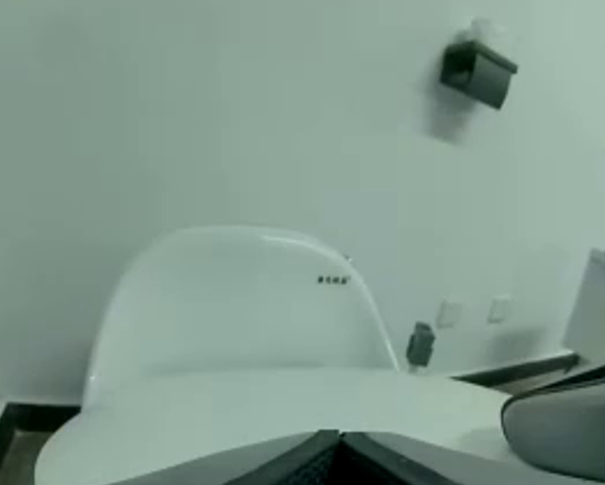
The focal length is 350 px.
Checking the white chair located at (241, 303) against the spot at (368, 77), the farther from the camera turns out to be the spot at (368, 77).
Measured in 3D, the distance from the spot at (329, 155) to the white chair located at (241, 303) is 46.1 centimeters.
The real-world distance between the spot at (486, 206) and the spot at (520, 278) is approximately 36.9 centimeters.
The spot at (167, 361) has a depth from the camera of 41.3 centimeters.
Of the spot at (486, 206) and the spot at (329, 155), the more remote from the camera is the spot at (486, 206).
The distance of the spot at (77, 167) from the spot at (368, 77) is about 66.1 centimeters.
